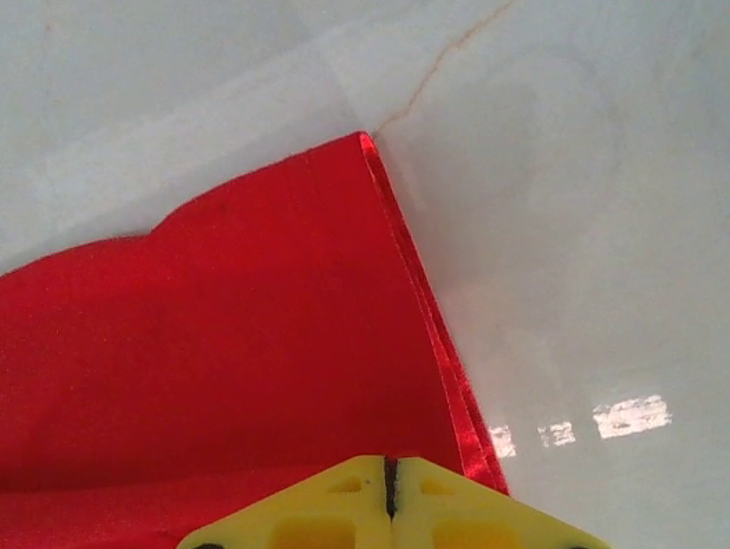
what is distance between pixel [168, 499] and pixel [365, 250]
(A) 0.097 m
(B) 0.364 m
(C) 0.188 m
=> (A)
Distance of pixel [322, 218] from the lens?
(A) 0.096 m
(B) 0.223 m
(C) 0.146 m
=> (C)
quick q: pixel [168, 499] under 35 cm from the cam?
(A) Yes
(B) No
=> (A)
